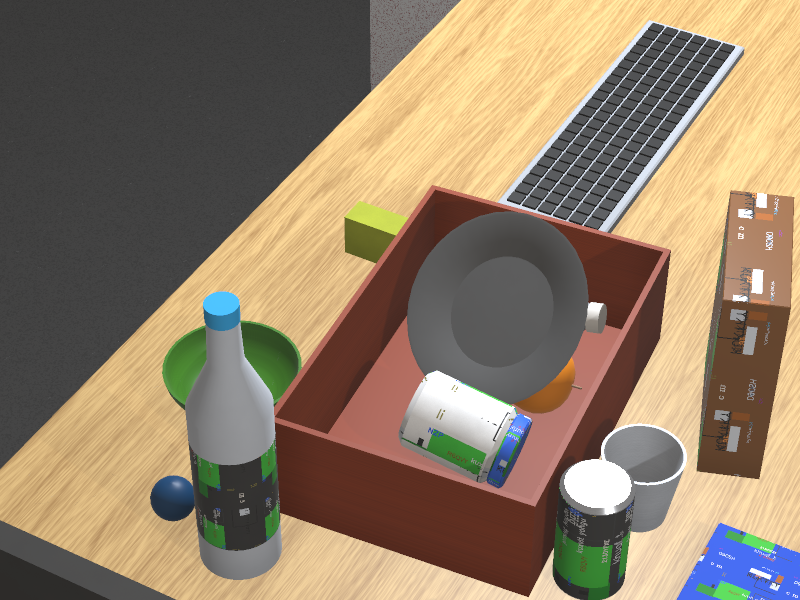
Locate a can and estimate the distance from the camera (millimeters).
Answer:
(593, 529), 1619 millimeters

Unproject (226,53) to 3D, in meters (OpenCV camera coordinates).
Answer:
(-0.368, -0.523, 3.975)

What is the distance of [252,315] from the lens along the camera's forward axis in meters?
1.978

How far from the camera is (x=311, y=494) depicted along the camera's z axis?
173.0 cm

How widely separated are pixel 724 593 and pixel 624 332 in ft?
0.887

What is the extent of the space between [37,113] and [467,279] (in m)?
2.132

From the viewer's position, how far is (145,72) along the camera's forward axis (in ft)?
12.862

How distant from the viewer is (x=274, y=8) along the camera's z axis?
4.108m

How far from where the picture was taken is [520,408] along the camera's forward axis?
1869 mm

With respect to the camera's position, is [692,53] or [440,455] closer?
[440,455]

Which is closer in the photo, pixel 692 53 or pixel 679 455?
pixel 679 455

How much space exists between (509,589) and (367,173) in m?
0.638

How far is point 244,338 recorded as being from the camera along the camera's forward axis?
6.279ft

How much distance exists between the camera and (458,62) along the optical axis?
233.8cm

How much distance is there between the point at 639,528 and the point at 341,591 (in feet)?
0.934

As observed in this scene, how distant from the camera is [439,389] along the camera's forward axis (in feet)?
5.761

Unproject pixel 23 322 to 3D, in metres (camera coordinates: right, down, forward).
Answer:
(-0.668, 0.040, 3.328)

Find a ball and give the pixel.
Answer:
[172, 498]

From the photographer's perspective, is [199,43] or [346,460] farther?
[199,43]
